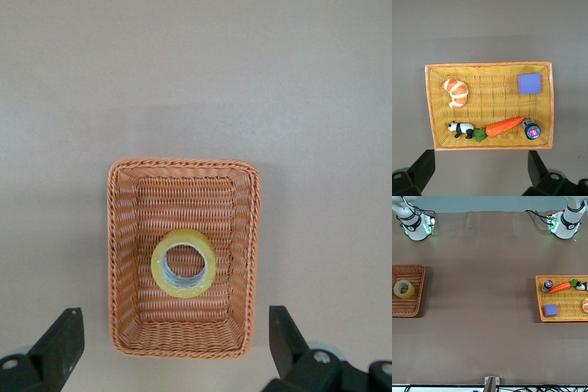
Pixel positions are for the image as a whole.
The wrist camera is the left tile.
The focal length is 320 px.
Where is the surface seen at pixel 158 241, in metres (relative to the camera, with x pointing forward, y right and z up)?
(0.580, -0.068, -0.083)

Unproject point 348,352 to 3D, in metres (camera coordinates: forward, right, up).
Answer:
(0.590, 0.288, -0.296)

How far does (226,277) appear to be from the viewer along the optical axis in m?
0.582

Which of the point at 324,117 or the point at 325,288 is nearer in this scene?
the point at 324,117

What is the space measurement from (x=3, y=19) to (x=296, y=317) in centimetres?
74.2

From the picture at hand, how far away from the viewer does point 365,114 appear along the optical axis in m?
0.534

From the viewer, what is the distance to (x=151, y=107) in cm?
54.8

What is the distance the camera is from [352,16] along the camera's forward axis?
51.5 cm

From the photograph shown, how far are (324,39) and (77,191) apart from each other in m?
0.499

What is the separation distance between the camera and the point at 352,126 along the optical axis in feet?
1.764

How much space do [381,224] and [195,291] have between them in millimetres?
348

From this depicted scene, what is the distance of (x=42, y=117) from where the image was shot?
1.829ft

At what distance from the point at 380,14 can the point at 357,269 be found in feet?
1.426

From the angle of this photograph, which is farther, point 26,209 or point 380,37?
point 26,209

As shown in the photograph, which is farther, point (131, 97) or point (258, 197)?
point (131, 97)

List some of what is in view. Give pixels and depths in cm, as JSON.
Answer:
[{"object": "tape", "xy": [184, 264], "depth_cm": 58.2}]

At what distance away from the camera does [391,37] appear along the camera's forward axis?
0.517m

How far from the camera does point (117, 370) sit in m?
0.614
